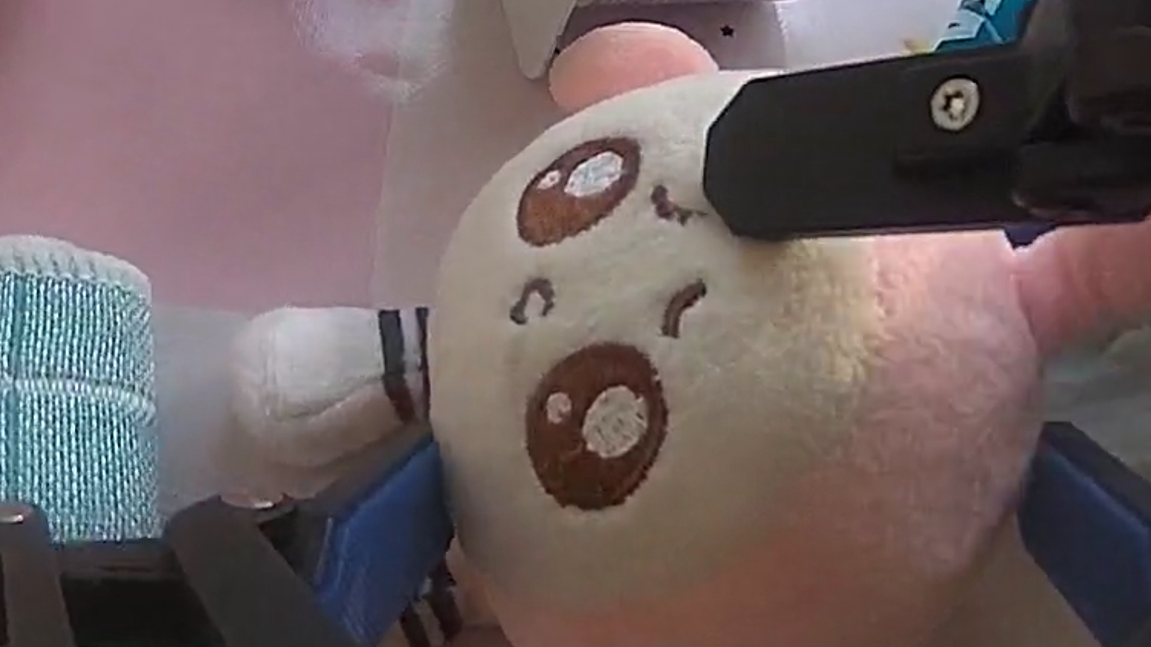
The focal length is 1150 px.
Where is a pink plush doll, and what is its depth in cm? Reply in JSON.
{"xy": [731, 472], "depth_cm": 11.7}
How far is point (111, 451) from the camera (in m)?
0.151
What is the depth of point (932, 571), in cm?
12.2
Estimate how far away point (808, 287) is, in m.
0.118
